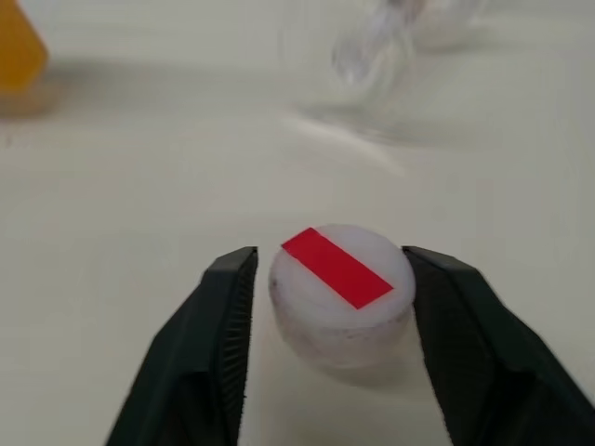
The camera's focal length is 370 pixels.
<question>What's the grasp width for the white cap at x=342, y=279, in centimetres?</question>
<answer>about 3.4 cm</answer>
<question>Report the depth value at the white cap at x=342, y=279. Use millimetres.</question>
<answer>about 86 mm</answer>
